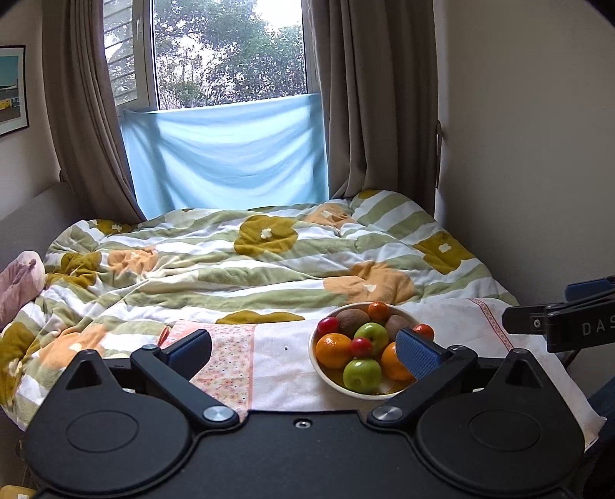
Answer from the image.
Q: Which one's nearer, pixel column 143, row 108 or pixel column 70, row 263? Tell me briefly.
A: Pixel column 70, row 263 is nearer.
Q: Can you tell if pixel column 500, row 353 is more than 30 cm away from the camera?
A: yes
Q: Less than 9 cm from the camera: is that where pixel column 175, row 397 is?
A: yes
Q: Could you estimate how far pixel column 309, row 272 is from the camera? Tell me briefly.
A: It's roughly 96.8 cm from the lens.
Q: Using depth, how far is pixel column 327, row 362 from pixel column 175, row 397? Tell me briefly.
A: 36.2 cm
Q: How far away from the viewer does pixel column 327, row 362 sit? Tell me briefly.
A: About 40.4 cm.
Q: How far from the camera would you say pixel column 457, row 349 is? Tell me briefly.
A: Maybe 9.2 cm.
